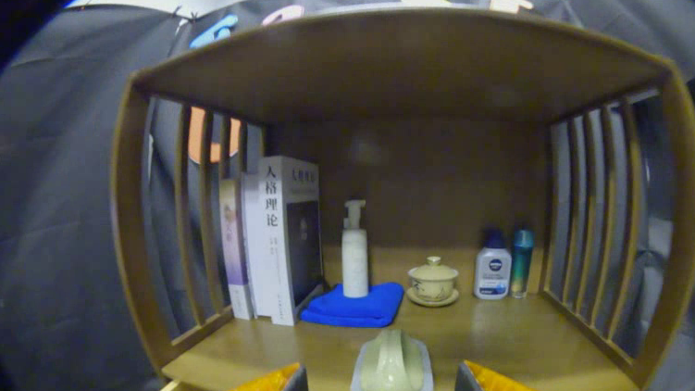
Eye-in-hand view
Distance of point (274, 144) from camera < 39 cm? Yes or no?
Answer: No
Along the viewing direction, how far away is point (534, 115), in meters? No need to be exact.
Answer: 0.41
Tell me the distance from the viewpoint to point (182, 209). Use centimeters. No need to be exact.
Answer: 34
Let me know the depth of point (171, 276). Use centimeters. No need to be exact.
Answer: 102
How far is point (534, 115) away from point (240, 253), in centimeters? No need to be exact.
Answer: 52
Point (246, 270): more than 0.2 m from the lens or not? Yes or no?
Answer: Yes
